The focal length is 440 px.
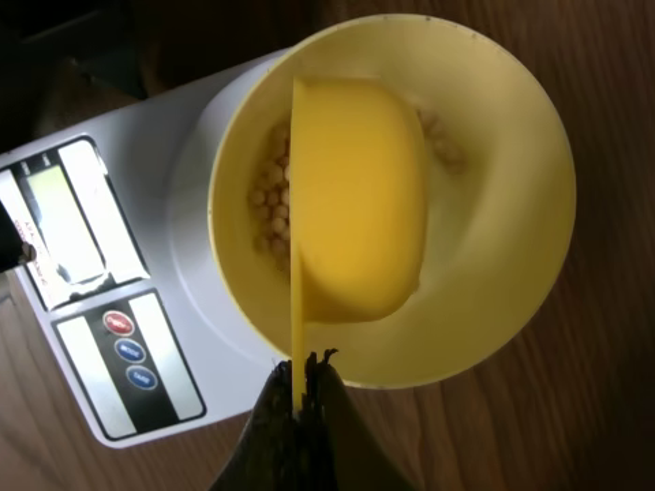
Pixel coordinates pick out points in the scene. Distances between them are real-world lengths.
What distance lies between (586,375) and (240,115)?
24.4cm

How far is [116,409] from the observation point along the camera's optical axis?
0.210m

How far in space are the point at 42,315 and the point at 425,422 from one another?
208mm

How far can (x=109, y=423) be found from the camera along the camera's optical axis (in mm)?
212

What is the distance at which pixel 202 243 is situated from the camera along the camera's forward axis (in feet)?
0.602

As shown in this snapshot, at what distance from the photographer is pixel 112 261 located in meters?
0.195

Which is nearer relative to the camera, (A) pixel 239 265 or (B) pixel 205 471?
(A) pixel 239 265

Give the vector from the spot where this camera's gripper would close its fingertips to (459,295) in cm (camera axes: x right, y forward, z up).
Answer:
(6.0, 8.4, 1.5)

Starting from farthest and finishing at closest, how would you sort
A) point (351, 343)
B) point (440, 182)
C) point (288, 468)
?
1. point (440, 182)
2. point (351, 343)
3. point (288, 468)

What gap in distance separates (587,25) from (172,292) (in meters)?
0.240

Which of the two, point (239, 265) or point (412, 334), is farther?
point (412, 334)

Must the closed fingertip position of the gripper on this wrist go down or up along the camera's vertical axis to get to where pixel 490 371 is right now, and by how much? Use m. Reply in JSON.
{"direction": "down", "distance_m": 0.036}

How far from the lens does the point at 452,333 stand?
6.65 inches

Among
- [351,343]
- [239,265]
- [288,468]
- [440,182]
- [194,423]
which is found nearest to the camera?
[288,468]

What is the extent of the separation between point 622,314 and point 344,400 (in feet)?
0.800

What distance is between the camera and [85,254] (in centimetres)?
19.4

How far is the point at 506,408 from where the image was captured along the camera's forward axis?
0.853ft

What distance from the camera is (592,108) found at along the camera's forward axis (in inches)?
9.30

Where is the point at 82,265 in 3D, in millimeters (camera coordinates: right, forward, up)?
(-113, 195, -9)

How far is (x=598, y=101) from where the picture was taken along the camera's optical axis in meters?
0.236

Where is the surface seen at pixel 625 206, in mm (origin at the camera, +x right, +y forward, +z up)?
(158, 249, 21)

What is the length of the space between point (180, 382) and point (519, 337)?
0.182 meters

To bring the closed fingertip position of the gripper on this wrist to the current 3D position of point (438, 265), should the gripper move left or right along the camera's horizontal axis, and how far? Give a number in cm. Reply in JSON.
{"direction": "right", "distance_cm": 5.5}

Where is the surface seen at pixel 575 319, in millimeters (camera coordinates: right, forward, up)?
(136, 256, -41)

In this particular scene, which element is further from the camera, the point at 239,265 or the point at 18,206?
the point at 18,206

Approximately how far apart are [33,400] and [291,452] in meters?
0.220

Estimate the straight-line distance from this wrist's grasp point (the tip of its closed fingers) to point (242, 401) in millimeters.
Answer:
132
